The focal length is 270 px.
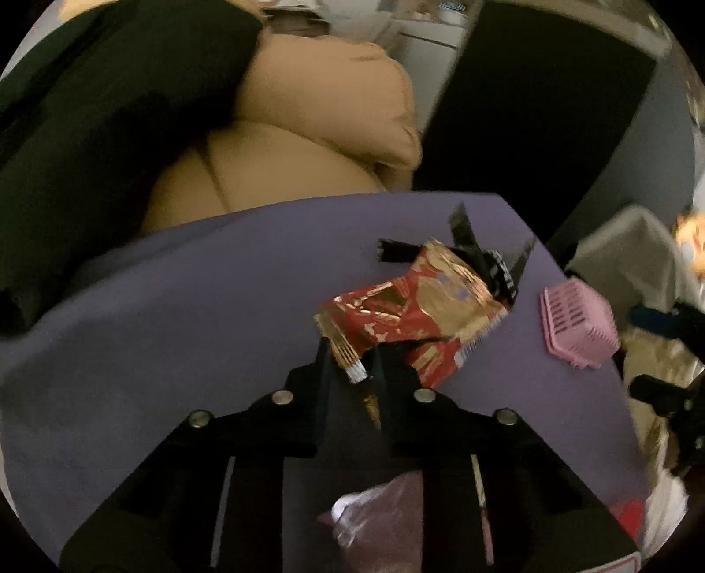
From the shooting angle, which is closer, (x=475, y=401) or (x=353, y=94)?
(x=475, y=401)

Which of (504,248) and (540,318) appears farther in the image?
(504,248)

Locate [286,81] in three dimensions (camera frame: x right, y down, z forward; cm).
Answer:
(-7.8, -24.7, 26.1)

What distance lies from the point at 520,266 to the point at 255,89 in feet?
1.229

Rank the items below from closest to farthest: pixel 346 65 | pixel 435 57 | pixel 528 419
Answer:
pixel 528 419 → pixel 346 65 → pixel 435 57

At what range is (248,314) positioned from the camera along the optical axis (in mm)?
136

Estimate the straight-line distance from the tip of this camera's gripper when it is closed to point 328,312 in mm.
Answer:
22

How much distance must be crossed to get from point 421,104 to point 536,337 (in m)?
2.272

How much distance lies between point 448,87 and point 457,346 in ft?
2.185

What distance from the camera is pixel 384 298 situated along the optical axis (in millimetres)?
131

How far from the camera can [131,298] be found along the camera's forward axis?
12.2 centimetres

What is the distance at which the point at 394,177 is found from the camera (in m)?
0.332

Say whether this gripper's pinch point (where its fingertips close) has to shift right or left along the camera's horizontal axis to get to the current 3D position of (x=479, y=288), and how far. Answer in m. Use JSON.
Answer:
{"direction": "right", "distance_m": 0.066}

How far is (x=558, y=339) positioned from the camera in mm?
152

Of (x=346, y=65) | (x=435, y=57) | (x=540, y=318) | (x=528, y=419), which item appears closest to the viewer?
(x=528, y=419)

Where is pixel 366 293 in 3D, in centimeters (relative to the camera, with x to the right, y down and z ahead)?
(0.8, 0.6, 13.4)

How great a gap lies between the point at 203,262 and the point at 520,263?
22.3 centimetres

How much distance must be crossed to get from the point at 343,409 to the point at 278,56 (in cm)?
40.6

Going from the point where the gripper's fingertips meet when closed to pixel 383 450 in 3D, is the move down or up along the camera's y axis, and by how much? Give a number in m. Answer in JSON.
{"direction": "down", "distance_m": 0.045}

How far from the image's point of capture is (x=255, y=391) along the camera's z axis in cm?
11.5

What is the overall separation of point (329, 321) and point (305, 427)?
0.226 ft

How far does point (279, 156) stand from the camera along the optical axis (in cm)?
27.9

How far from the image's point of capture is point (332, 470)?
0.329 feet

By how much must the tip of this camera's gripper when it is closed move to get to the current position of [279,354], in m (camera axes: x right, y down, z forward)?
(-0.035, 0.001, -0.003)

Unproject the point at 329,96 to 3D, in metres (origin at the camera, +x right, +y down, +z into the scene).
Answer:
(-0.022, -0.208, 0.252)

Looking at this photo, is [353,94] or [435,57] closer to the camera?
[353,94]

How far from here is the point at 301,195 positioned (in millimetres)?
254
